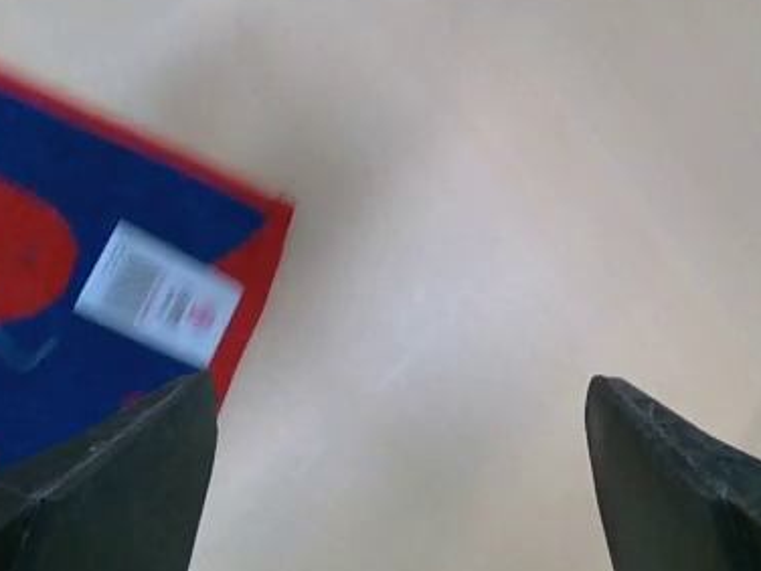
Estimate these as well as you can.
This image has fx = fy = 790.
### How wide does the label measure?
My estimate is 1.4 inches.

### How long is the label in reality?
2.0 inches, roughly.

